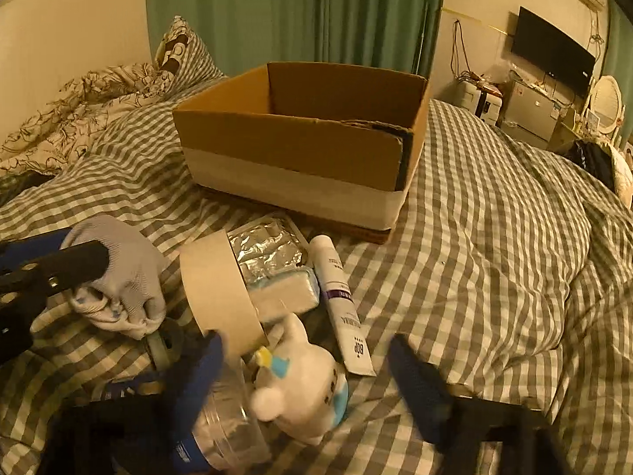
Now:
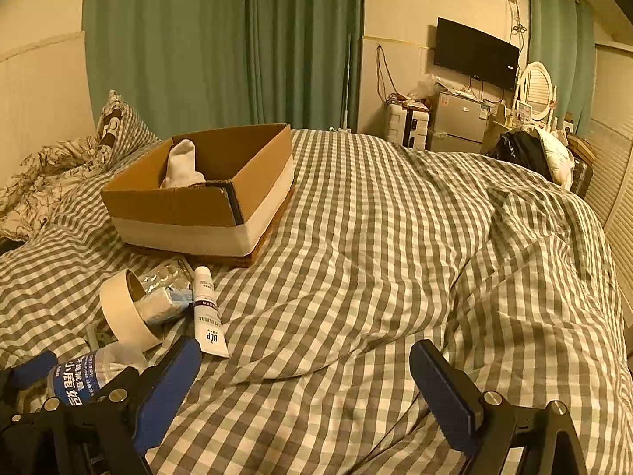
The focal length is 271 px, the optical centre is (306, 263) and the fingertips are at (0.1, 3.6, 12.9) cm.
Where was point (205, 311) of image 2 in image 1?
[345, 307]
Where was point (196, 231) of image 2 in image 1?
[325, 185]
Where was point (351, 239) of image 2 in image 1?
[483, 230]
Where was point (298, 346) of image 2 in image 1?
[465, 368]
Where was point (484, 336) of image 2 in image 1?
[598, 366]
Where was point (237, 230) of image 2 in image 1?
[391, 196]
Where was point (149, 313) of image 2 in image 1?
[272, 308]
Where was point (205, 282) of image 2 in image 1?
[334, 260]
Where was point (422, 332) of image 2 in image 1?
[547, 351]
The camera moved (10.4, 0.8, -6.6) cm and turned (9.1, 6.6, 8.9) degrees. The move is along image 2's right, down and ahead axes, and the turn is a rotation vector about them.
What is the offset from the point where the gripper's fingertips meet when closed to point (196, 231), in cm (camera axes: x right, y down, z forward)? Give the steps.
In image 1: (325, 185)
Lens distortion: too large to triangulate
Depth by eye ≈ 27.5 cm
Right of the camera ≈ -11.9 cm
Down from the camera ≈ -3.5 cm
Offset = (right, down, depth) − fingertips = (-11.9, -3.5, 27.5) − (0.1, 3.6, 12.9) = (-12.0, -7.1, 14.6) cm
Between the fingers? no
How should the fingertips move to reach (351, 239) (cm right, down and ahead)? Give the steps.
In image 1: (483, 230)
Lens distortion: too large to triangulate
Depth by eye ≈ 34.2 cm
Right of the camera = (x − centre x) × depth ÷ focal length = (351 − 306) × 34.2 ÷ 271 = 5.7 cm
Down from the camera = (y − centre y) × depth ÷ focal length = (239 − 263) × 34.2 ÷ 271 = -3.0 cm
Offset = (right, down, depth) − fingertips = (5.7, -3.0, 34.2) − (0.1, 3.6, 12.9) = (5.6, -6.6, 21.3) cm
Between the fingers? no
